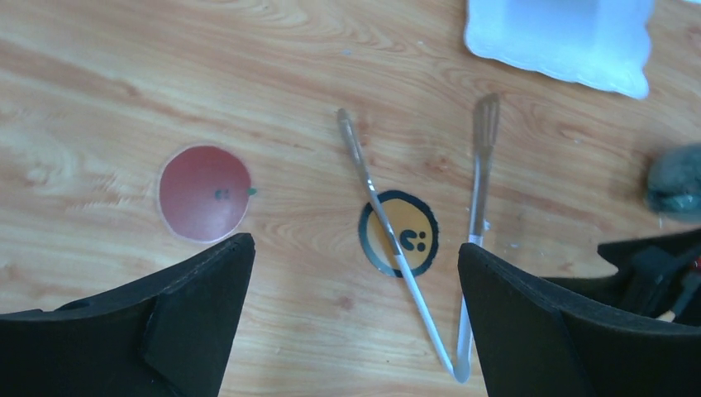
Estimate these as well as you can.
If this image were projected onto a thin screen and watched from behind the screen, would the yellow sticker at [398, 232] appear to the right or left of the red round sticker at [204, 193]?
left
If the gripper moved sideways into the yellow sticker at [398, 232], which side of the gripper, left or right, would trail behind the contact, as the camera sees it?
left
